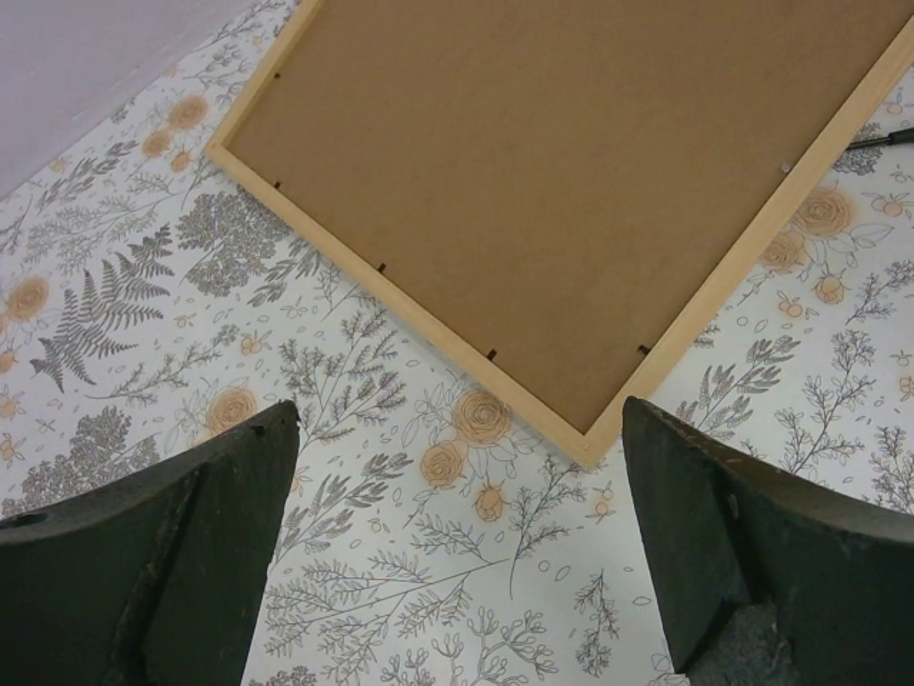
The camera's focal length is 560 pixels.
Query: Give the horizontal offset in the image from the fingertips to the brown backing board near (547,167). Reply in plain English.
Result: Maybe 58mm to the right.
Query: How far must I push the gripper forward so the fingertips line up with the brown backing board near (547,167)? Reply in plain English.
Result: Something like 252mm.
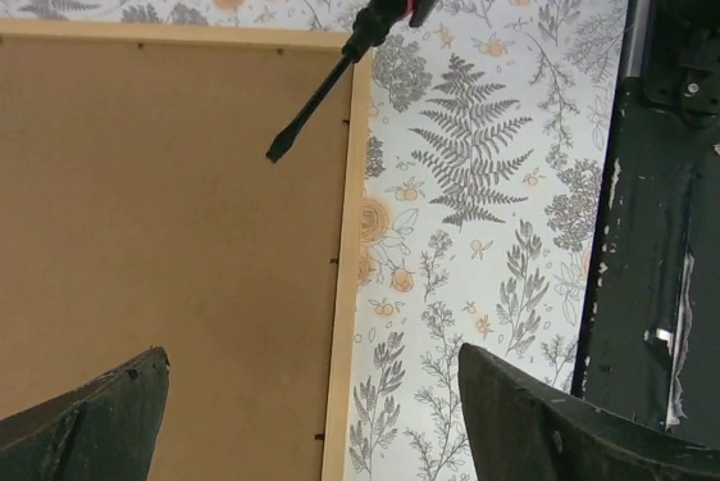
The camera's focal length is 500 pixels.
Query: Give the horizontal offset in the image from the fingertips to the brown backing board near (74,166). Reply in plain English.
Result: Maybe 200mm to the left.
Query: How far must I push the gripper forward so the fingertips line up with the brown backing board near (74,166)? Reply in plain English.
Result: Something like 273mm.
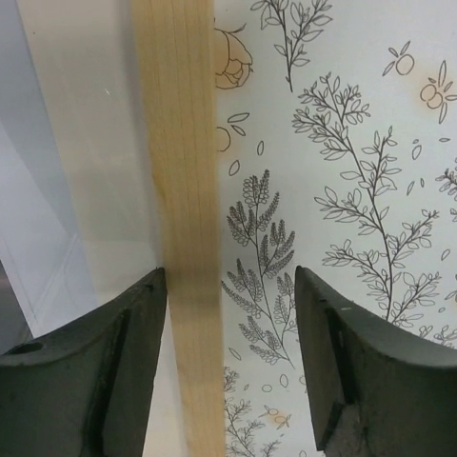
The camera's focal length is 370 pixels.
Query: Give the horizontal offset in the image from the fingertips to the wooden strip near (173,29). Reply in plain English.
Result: Maybe 16mm to the left.
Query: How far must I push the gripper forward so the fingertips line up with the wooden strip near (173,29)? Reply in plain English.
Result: Something like 35mm.
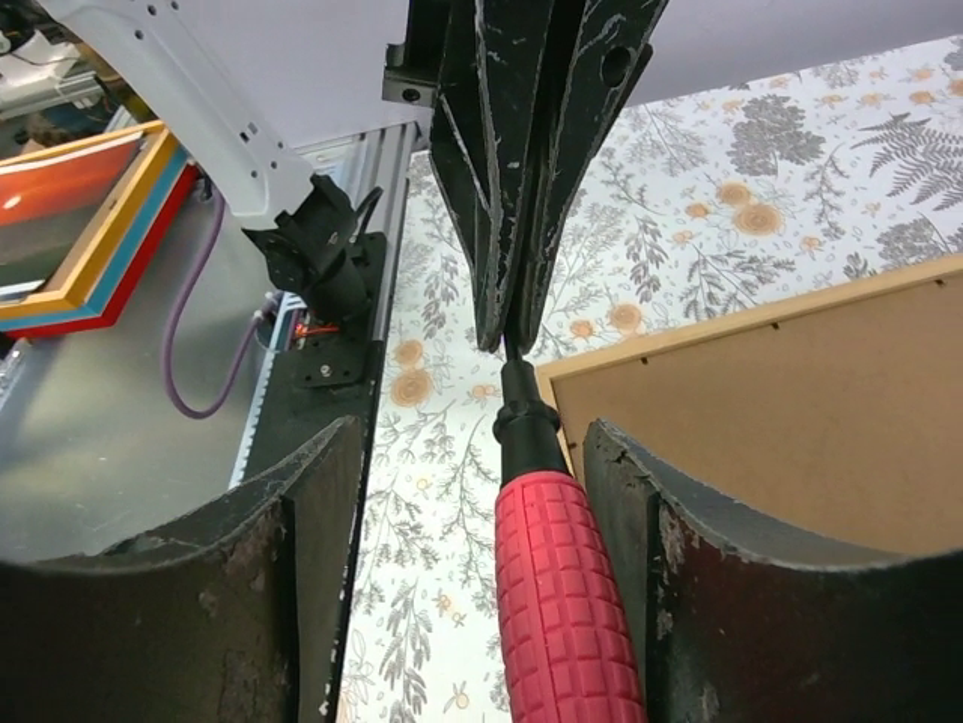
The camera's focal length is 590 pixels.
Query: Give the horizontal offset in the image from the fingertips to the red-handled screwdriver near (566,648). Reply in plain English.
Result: Maybe 15mm to the right.
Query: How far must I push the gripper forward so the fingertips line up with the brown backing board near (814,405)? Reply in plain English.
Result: Something like 161mm.
